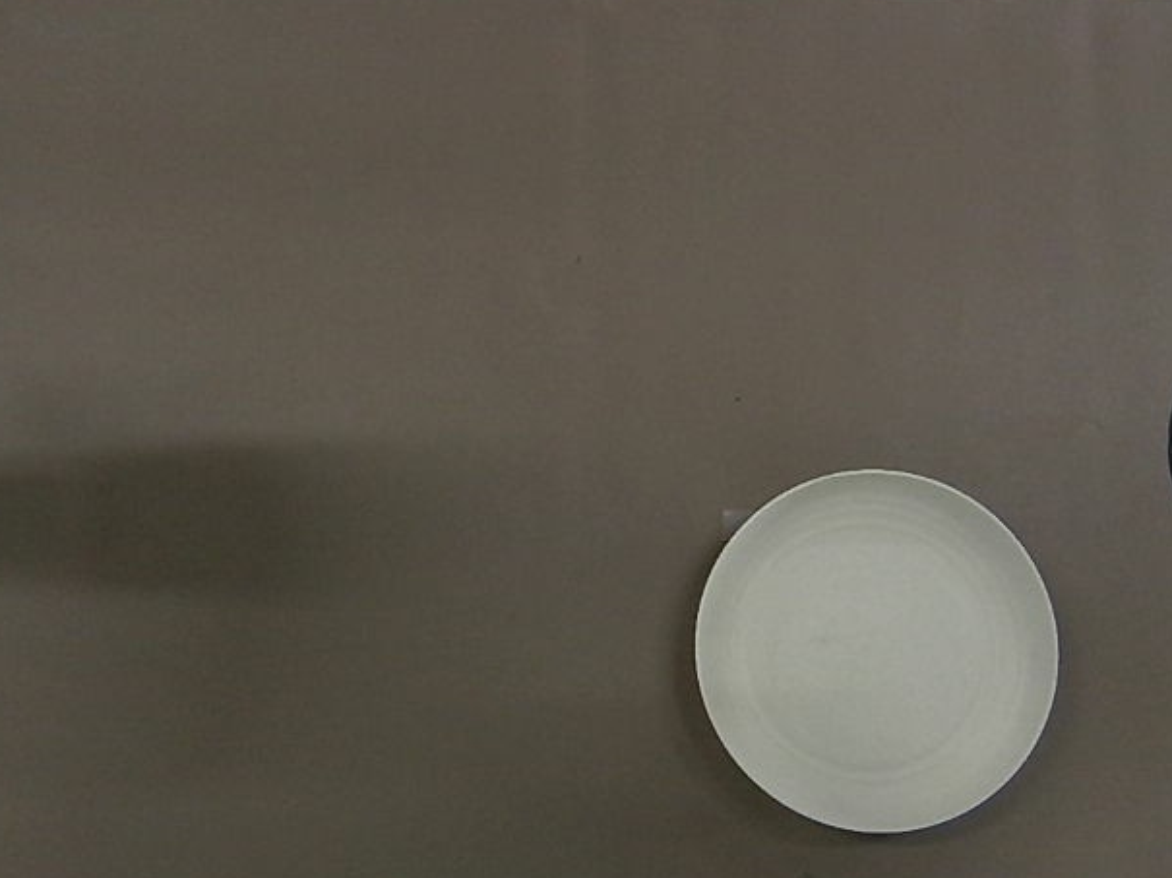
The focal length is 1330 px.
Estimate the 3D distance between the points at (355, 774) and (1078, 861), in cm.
46.0
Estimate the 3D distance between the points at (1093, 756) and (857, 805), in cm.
15.7
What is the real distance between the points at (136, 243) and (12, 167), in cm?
9.7
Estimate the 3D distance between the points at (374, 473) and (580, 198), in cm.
22.9
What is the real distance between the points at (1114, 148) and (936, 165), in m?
0.120
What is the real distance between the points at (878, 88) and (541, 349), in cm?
28.8
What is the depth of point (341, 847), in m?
0.839
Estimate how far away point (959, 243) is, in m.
0.884
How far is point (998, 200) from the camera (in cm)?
88.4
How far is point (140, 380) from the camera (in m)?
0.878
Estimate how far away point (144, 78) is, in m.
0.890
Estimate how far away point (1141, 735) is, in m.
0.844
